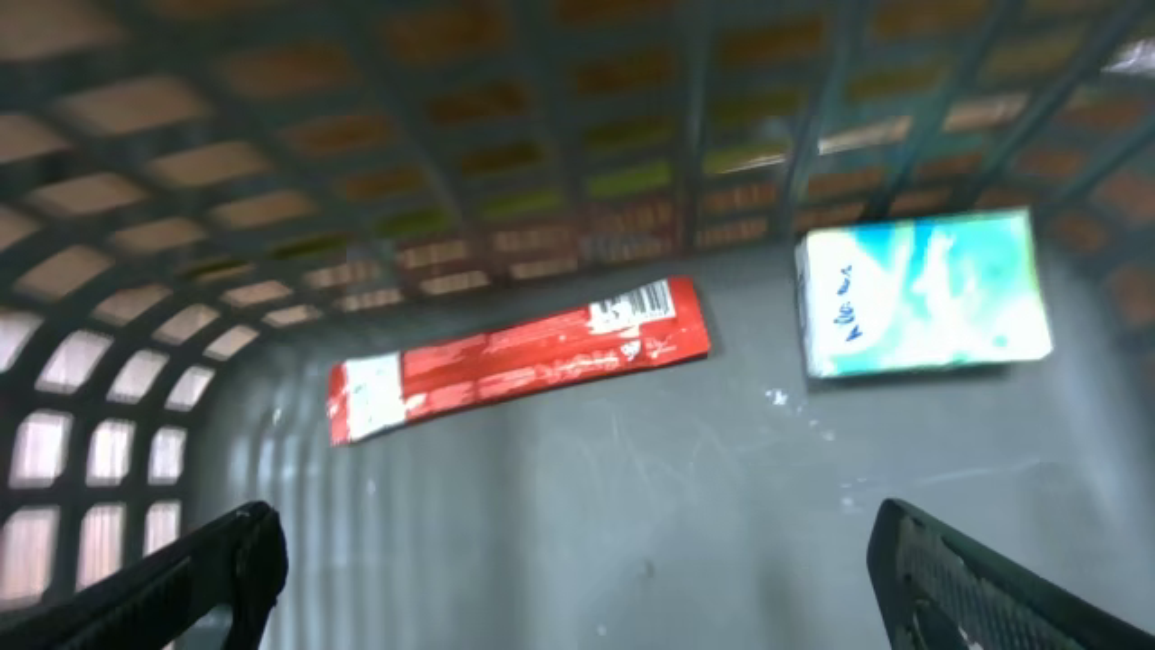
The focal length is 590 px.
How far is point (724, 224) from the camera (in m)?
0.215
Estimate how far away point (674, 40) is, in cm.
12.8
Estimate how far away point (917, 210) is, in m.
0.219
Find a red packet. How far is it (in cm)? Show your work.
Location: (636, 333)
Edges: (329, 406), (701, 313)
Apparent size = sqrt((701 - 329)**2 + (406 - 313)**2) = 383 px
Real size ~ 15.8 cm
Depth = focal length * real size / apparent size = 590 * 15.8 / 383 = 24.3 cm
